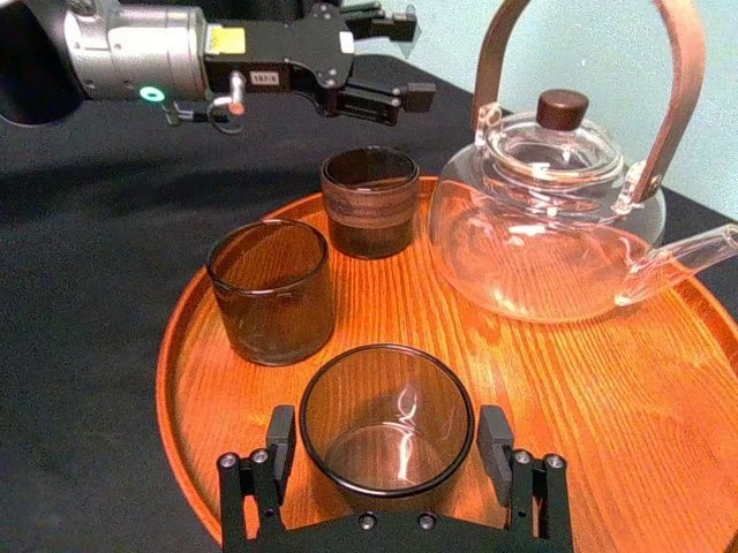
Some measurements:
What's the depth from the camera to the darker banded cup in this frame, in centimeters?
30.4
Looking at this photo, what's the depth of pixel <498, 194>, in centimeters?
26.1
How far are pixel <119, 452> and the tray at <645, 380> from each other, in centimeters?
28.0
